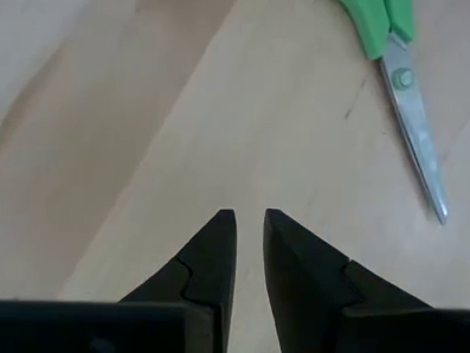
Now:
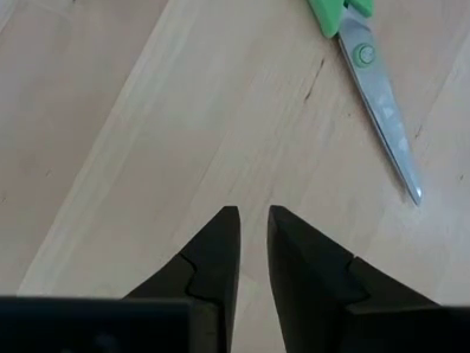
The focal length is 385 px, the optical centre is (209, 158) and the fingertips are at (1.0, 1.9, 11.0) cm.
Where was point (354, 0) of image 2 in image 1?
[397, 26]
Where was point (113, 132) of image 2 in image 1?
[162, 143]
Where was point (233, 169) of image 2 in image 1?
[270, 186]
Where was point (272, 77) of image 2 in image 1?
[316, 94]
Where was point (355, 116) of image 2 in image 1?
[390, 135]
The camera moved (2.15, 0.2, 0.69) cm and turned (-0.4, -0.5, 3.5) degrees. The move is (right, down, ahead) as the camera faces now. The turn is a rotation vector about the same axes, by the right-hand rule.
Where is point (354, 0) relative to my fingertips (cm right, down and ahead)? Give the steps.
Match in image 1: (397, 26)
Lens distortion: small
With the camera's turn undone = (397, 26) rotated by (0.4, 0.5, -3.5) degrees = (393, 11)
Disparity in x = 393 − 354 = 39 px
Pixels from centre = 393 − 209 = 184 px
Depth = (focal length × move right − pixels from centre × move ahead) / disparity = (385 × 2.15 − 184 × 0.69) / 39 = (827.75 − 126.96) / 39 = 700.79 / 39 = 18.0 cm
Right of the camera ≈ 6.9 cm
Down from the camera ≈ -7.5 cm
Offset = (right, down, depth) − fingertips = (6.9, -7.5, 18.0) − (1.0, 1.9, 11.0) = (5.9, -9.4, 7.0) cm
Would the fingertips close on that exact spot? no
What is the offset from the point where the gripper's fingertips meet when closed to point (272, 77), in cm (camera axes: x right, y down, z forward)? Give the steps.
Match in image 1: (316, 94)
Lens distortion: small
With the camera's turn undone = (316, 94) rotated by (0.4, 0.5, -3.5) degrees = (316, 85)
Disparity in x = 316 − 272 = 44 px
Pixels from centre = 316 − 209 = 107 px
Depth = (focal length × move right − pixels from centre × move ahead) / disparity = (385 × 2.15 − 107 × 0.69) / 44 = (827.75 − 73.83) / 44 = 753.92 / 44 = 17.1 cm
Right of the camera = (x − centre x) × depth / focal length = (272 − 209) × 17.1 / 385 = 2.8 cm
Down from the camera = (y − centre y) × depth / focal length = (77 − 158) × 17.1 / 385 = -3.6 cm
Offset = (right, down, depth) − fingertips = (2.8, -3.6, 17.1) − (1.0, 1.9, 11.0) = (1.8, -5.5, 6.1) cm
Would the fingertips close on that exact spot? no
